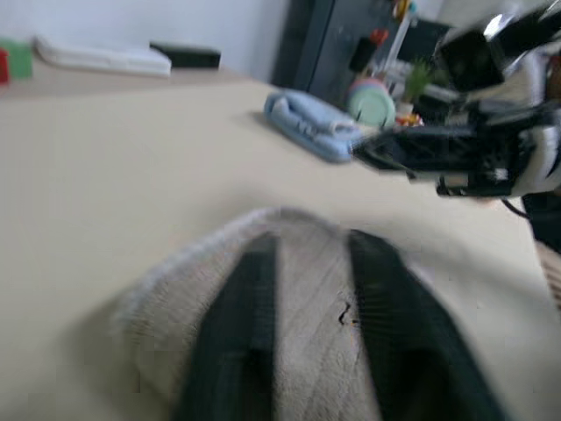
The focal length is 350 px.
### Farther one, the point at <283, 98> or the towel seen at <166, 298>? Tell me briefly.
Farther: the point at <283, 98>

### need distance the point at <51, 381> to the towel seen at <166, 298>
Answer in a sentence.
I get 60 millimetres.

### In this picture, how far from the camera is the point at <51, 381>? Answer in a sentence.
It's about 144 millimetres away.

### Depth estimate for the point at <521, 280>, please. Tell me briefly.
346 millimetres, roughly.

